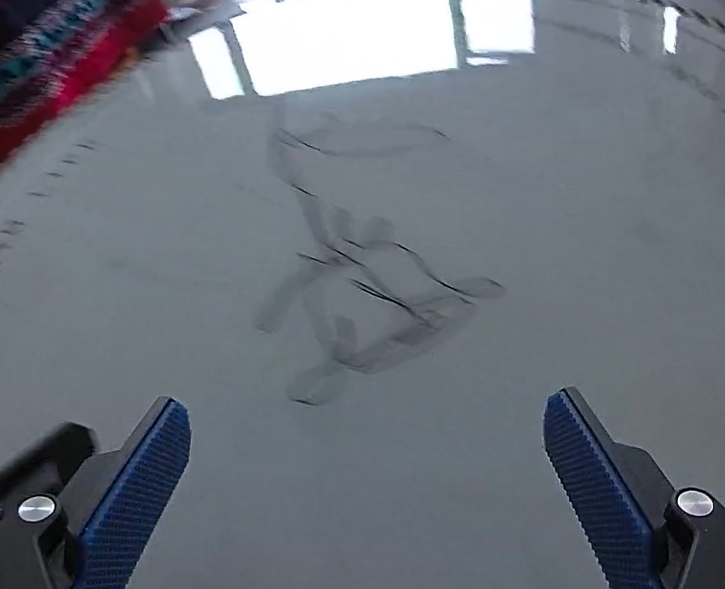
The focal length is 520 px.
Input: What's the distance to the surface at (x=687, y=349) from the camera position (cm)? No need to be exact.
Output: roughly 17 cm
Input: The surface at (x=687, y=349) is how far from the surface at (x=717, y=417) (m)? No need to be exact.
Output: roughly 0.03 m
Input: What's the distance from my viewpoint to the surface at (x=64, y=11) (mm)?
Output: roughly 1221 mm
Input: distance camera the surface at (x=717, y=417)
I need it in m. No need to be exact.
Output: roughly 0.15 m
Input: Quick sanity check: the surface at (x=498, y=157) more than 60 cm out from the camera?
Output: no
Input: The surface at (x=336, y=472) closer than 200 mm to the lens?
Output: yes
